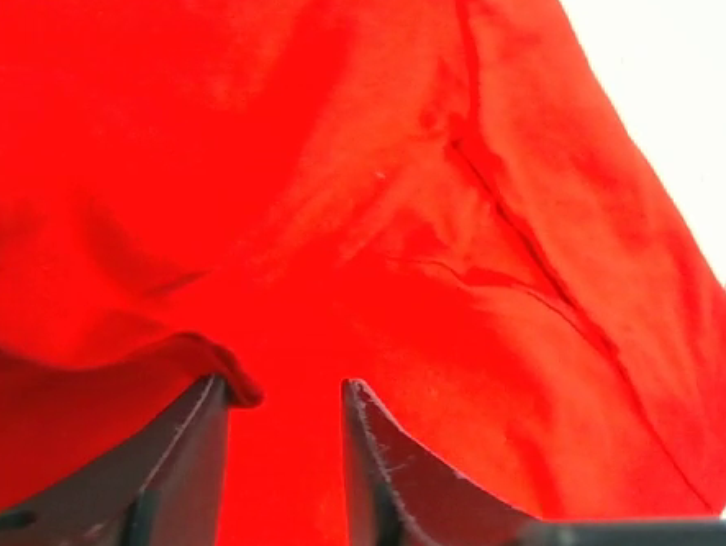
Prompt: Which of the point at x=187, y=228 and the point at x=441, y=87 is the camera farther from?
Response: point at x=441, y=87

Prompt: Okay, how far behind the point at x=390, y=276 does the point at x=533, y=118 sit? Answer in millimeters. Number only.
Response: 34

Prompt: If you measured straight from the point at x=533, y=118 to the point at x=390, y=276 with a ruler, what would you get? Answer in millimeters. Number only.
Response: 90

